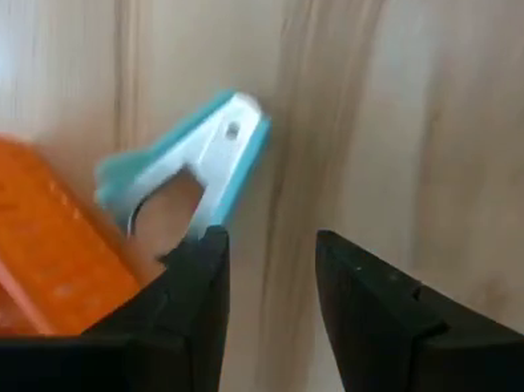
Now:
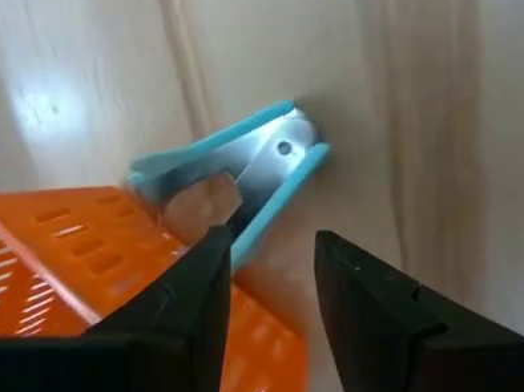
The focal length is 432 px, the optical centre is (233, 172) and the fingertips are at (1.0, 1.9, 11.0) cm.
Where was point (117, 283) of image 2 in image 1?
[16, 226]
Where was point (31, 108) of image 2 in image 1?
out of view
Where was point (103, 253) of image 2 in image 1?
[5, 199]
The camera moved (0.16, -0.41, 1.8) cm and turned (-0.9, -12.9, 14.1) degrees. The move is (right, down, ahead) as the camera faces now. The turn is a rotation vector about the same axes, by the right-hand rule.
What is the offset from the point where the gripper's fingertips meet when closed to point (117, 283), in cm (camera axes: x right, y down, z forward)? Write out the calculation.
Match in image 1: (16, 226)
Lens distortion: small
With the camera's turn undone = (16, 226) rotated by (0.9, 12.9, -14.1) degrees = (143, 251)
Shift in y = 251 − 283 = -32 px
Pixels from centre = 251 − 172 = 79 px
Depth = (focal length × move down − pixels from centre × move ahead) / shift = (432 × (-0.41) − 79 × 1.8) / (-32) = (-177.12 − 142.2) / (-32) = -319.32 / (-32) = 10.0 cm
Right of the camera = (x − centre x) × depth / focal length = (117 − 233) × 10.0 / 432 = -2.7 cm
Down from the camera = (y − centre y) × depth / focal length = (283 − 172) × 10.0 / 432 = 2.6 cm
From the fingertips = (right, down, depth) − fingertips = (-2.7, 2.6, 10.0) − (1.0, 1.9, 11.0) = (-3.7, 0.7, -1.0) cm
Would the fingertips close on that exact spot? maybe
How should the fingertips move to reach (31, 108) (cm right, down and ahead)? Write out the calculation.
Match in image 1: out of view, so can't triangulate
Depth by eye ≈ 16.5 cm
Right of the camera = (x − centre x) × depth / focal length = (31 − 233) × 16.5 / 432 = -7.7 cm
Down from the camera = (y − centre y) × depth / focal length = (108 − 172) × 16.5 / 432 = -2.4 cm
From the fingertips = (right, down, depth) − fingertips = (-7.7, -2.4, 16.5) − (1.0, 1.9, 11.0) = (-8.7, -4.3, 5.5) cm
Would the fingertips close on that exact spot? no
